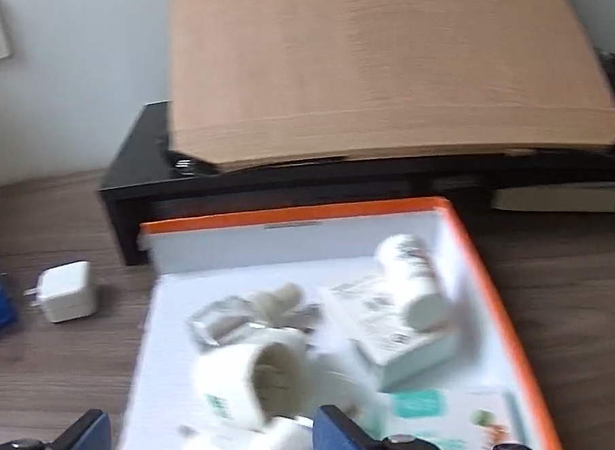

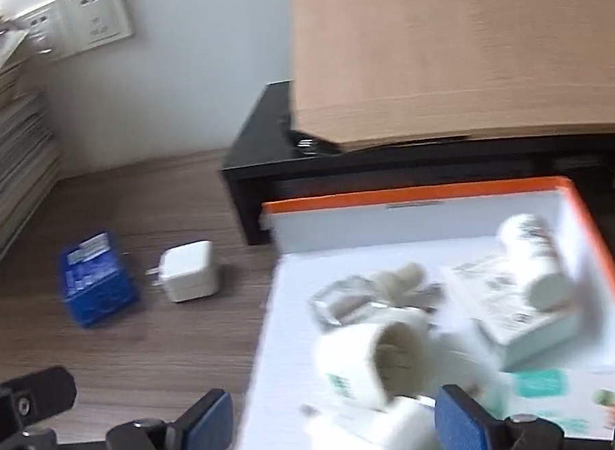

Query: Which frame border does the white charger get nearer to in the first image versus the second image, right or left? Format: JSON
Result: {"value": "left"}
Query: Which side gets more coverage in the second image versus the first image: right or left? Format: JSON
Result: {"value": "left"}
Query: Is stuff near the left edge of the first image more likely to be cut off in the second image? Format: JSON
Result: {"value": "no"}
